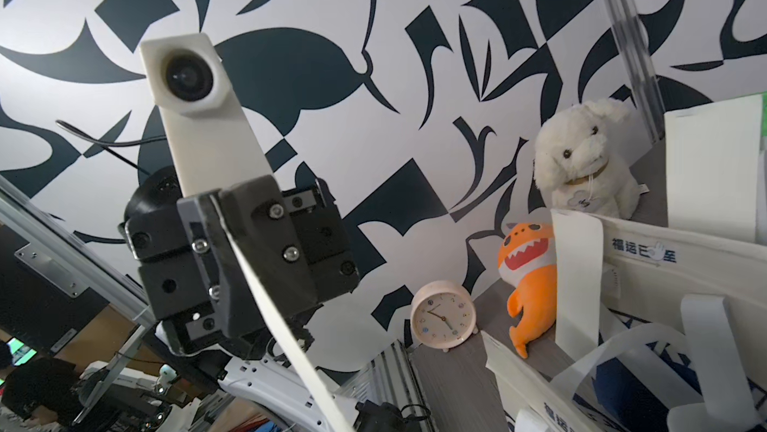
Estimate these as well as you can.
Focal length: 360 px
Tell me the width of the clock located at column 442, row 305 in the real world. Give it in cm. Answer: 12.7 cm
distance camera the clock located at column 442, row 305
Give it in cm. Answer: 68.1 cm
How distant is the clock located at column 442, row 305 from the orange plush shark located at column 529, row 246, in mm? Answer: 185 mm
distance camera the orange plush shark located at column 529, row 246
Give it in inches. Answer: 24.9 in
